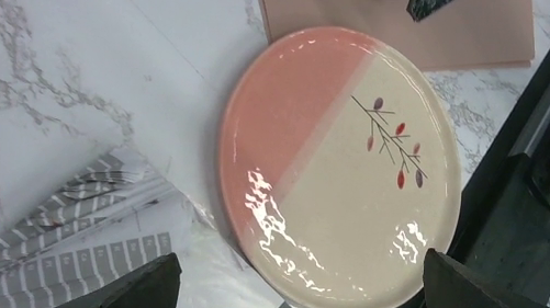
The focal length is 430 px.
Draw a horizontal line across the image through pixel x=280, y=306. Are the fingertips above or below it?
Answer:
Above
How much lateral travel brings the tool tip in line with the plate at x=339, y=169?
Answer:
28 millimetres to the right
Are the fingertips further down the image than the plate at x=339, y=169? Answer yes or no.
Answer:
Yes
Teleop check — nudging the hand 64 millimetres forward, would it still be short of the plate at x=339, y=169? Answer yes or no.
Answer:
Yes
